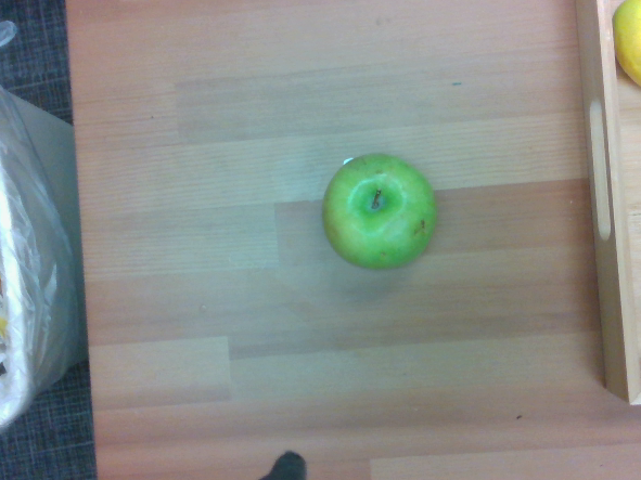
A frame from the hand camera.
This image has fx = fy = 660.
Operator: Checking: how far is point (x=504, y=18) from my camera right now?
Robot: 40.8 centimetres
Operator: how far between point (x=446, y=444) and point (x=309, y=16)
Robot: 27.8 centimetres
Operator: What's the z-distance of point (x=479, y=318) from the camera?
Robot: 40.2 centimetres
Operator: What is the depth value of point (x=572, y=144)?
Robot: 40.2 centimetres
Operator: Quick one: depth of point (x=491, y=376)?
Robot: 40.0 centimetres
